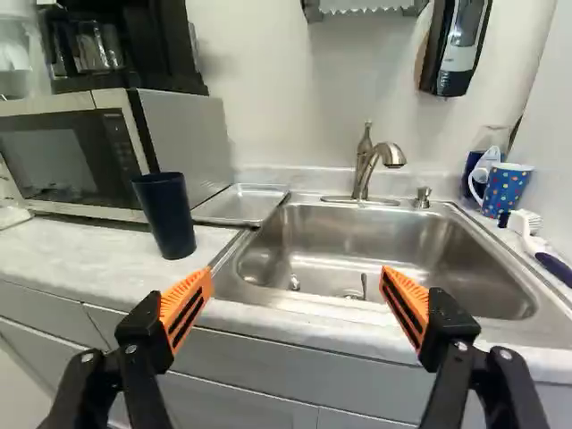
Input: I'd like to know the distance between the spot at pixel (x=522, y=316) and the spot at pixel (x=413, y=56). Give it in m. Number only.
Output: 0.715
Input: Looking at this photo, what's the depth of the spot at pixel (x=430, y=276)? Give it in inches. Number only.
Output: 26.9
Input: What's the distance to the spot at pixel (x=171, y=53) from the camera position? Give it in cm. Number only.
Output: 52.8
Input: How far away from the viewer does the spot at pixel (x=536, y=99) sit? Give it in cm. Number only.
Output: 56.7
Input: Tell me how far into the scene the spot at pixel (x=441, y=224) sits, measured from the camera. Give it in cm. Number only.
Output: 65.0
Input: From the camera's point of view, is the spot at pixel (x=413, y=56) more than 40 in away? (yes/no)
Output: No.
